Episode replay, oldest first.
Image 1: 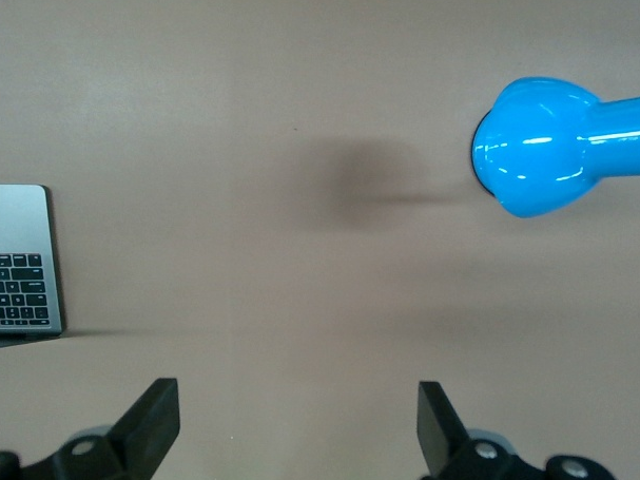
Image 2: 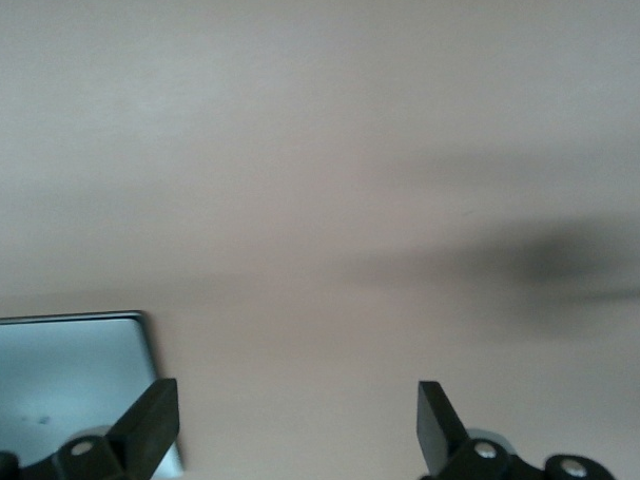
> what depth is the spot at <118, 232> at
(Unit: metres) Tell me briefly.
0.403 meters or so.
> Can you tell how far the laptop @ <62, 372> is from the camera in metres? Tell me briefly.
0.443 meters.
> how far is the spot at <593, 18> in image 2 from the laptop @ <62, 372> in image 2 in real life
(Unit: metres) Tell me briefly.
Straight line: 0.605 meters.
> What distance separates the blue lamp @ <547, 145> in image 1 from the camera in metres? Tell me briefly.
Estimated at 0.297 meters.
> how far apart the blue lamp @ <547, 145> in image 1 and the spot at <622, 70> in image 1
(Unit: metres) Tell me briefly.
Straight line: 0.377 meters.
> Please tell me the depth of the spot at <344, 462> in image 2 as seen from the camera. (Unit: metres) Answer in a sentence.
The depth is 0.459 meters.
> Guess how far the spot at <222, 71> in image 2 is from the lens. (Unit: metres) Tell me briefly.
Approximately 0.353 meters.
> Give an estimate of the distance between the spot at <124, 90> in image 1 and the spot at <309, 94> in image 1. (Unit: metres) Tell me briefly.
About 0.237 meters apart.
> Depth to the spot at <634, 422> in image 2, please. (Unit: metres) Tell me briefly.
Approximately 0.416 meters.
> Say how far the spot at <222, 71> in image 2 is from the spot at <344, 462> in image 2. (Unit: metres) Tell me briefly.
approx 0.427 meters
